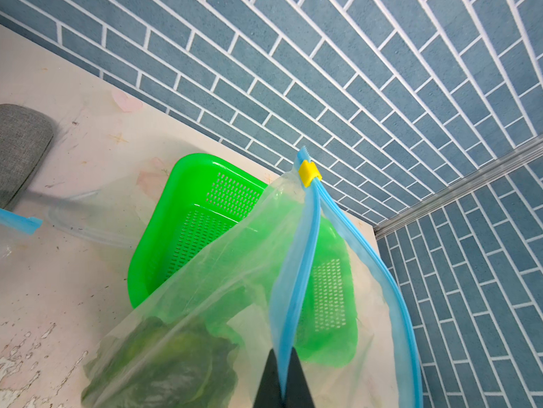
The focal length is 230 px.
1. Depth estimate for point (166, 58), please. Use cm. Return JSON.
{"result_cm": 45.8}
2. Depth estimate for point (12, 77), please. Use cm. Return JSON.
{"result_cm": 38.8}
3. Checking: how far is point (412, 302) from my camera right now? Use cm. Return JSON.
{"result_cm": 68.1}
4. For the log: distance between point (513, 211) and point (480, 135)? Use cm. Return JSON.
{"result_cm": 19.6}
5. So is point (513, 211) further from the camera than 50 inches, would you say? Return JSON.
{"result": false}
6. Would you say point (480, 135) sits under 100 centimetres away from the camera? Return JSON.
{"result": true}
